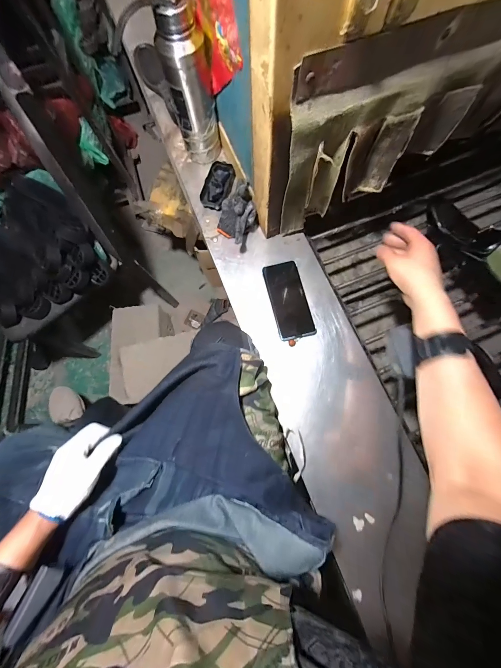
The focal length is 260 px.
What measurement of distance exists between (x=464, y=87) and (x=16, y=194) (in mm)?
1041

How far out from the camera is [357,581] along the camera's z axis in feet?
1.425

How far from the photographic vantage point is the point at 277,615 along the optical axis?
0.213m

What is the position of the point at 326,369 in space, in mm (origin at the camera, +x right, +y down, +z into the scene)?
(147, 68, 508)

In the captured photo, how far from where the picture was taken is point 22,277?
787 mm

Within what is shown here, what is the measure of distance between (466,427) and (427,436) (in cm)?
4.7

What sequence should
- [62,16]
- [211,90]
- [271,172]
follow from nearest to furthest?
1. [271,172]
2. [211,90]
3. [62,16]

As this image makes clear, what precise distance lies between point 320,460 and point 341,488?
5.9 centimetres

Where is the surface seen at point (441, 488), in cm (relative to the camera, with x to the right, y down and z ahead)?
(21.8, 17.6, 29.9)

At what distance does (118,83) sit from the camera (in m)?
1.234

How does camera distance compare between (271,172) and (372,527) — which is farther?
(372,527)

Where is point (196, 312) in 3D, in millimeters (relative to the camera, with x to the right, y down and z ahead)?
(-246, -100, 1205)

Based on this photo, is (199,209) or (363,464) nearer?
(363,464)

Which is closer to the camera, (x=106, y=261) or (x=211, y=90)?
(x=211, y=90)

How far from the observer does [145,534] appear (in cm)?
33.8

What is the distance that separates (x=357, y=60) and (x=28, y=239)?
2.931 ft

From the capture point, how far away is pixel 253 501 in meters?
0.378

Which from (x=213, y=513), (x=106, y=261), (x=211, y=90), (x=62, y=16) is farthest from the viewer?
(x=62, y=16)

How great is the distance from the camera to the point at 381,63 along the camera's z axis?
31.0 centimetres

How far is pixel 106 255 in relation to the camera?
2.649ft

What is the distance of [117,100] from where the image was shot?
126.9 centimetres

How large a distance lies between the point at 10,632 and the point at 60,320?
112.9 centimetres

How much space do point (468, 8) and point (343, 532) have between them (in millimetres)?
723
